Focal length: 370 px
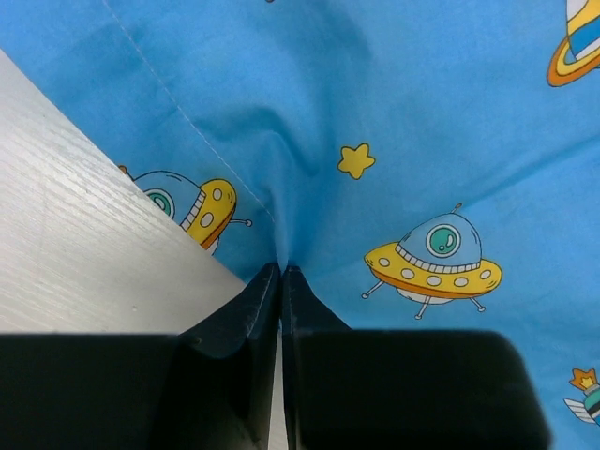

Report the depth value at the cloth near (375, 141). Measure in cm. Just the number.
13

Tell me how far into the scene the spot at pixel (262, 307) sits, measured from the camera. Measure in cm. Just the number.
10

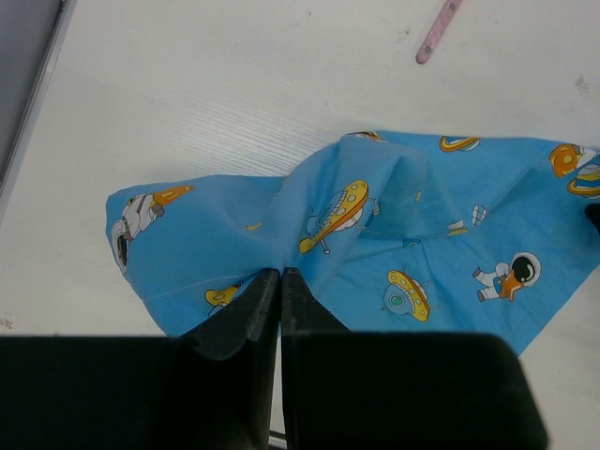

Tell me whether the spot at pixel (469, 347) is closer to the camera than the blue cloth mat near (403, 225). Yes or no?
yes

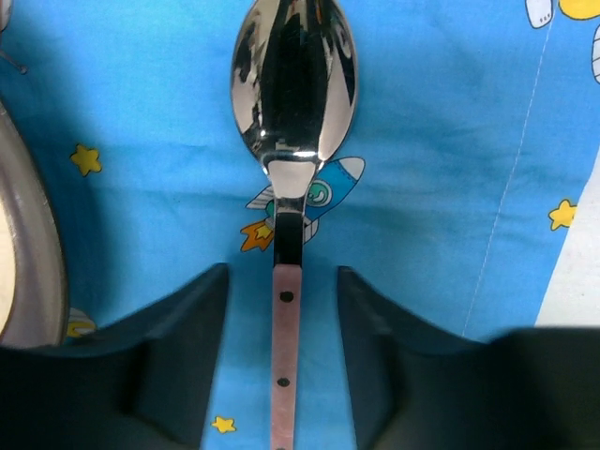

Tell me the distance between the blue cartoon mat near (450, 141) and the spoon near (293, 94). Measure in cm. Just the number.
6

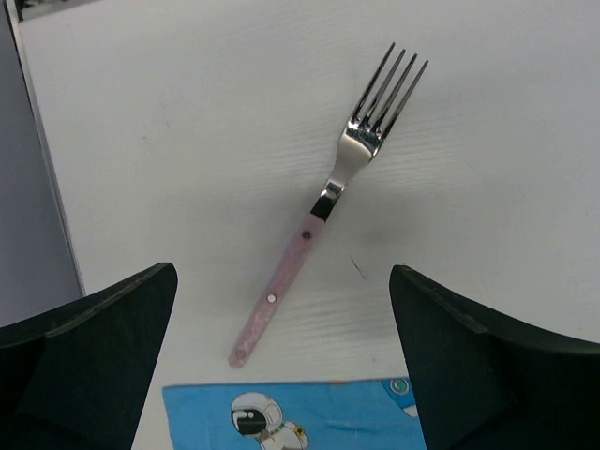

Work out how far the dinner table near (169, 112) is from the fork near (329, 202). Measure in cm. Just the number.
12

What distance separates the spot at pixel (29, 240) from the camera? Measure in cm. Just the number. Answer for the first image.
13

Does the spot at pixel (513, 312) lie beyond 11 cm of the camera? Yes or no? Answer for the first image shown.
yes

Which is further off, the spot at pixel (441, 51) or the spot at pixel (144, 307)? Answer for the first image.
spot at pixel (144, 307)

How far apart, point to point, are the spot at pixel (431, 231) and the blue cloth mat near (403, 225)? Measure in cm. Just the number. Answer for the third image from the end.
3

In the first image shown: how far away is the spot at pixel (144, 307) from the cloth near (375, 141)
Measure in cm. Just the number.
11

